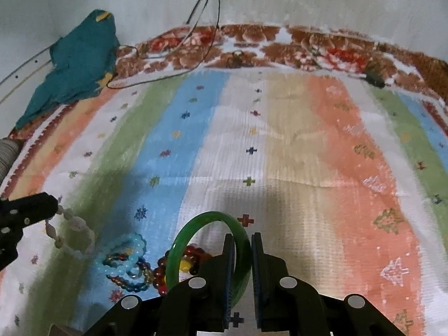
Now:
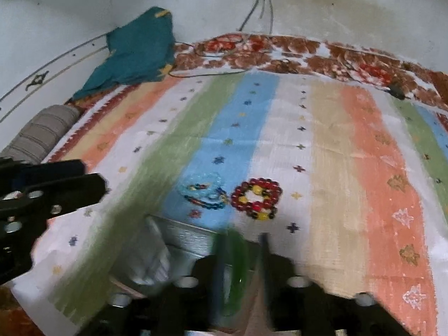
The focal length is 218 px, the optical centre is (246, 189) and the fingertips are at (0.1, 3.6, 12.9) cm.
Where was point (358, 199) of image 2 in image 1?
[331, 258]
